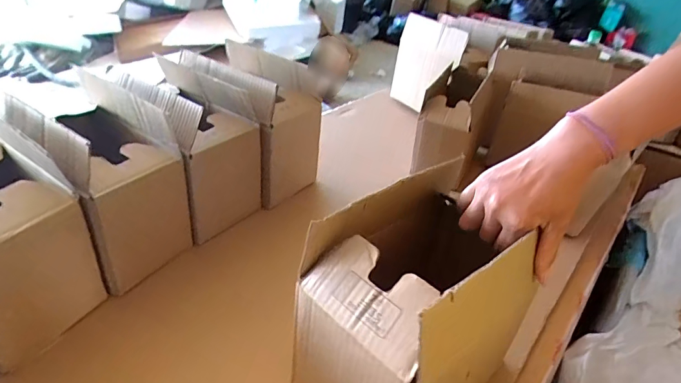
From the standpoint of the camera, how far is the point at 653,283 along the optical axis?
0.982 m

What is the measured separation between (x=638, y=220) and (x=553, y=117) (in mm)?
408

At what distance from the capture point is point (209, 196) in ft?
2.153

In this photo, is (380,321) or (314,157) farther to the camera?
(314,157)

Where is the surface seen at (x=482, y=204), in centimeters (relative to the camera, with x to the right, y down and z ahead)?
(13.0, 1.2, 39.2)

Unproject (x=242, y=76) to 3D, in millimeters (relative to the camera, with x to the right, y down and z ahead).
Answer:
(-148, -174, 649)

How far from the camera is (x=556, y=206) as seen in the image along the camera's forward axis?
370 mm

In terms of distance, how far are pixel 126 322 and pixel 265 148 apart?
1.045ft

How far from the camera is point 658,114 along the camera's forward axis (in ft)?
1.171

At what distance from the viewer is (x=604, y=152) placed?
364mm

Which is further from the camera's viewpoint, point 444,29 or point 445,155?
point 444,29

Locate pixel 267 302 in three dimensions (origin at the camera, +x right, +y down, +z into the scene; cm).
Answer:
(-13.0, 19.8, 76.6)

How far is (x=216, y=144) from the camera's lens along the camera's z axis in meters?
0.616

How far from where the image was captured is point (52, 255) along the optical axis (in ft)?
1.508

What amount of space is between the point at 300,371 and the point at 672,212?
3.243 ft

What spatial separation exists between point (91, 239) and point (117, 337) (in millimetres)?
135

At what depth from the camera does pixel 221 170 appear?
654mm

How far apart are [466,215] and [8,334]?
18.86 inches

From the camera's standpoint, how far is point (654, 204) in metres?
1.018

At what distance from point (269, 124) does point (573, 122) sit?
1.406ft

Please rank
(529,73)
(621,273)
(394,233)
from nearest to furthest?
1. (394,233)
2. (529,73)
3. (621,273)

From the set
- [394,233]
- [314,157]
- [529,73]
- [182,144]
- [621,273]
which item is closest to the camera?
[394,233]

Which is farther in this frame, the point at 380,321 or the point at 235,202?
the point at 235,202
